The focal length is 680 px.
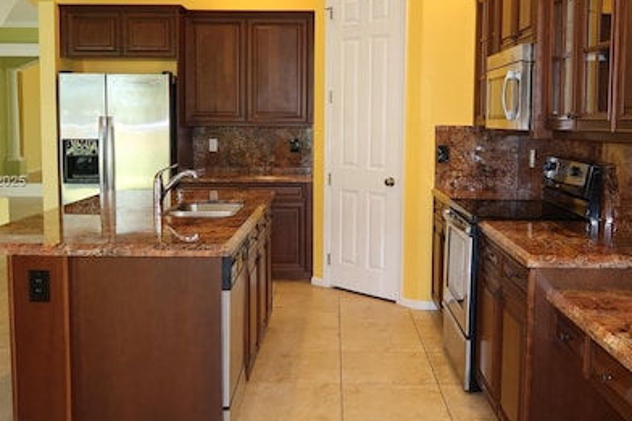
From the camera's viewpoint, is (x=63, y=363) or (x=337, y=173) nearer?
(x=63, y=363)

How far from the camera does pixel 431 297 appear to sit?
5044 millimetres

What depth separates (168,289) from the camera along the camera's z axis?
2.76 metres

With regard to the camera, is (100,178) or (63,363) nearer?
(63,363)

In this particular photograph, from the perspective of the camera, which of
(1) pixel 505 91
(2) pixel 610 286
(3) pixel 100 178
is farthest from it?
(3) pixel 100 178

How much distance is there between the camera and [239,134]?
20.9 feet

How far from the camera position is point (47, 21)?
238 inches

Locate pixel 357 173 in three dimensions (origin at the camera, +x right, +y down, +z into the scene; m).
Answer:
(0.33, -0.30, 5.38)

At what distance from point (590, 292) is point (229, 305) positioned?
1.39 metres

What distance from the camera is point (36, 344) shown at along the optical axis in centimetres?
276

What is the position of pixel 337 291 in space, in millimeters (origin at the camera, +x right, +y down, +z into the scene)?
(179, 651, 5553)

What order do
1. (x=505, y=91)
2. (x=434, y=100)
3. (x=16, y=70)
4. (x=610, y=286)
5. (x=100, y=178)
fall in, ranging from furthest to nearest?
(x=16, y=70), (x=100, y=178), (x=434, y=100), (x=505, y=91), (x=610, y=286)

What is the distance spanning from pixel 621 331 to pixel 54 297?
205cm

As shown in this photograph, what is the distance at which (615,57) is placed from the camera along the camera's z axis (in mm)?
2379

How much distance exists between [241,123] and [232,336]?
11.1 feet

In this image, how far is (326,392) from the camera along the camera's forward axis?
3550 mm

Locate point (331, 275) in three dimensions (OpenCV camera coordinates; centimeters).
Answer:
(13, 53, 567)

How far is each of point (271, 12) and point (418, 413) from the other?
3870 mm

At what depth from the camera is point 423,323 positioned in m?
4.70

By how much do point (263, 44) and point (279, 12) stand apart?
31 cm

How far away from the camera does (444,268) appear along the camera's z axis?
4244mm

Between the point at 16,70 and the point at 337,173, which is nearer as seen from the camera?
the point at 337,173

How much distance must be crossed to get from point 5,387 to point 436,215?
9.46ft
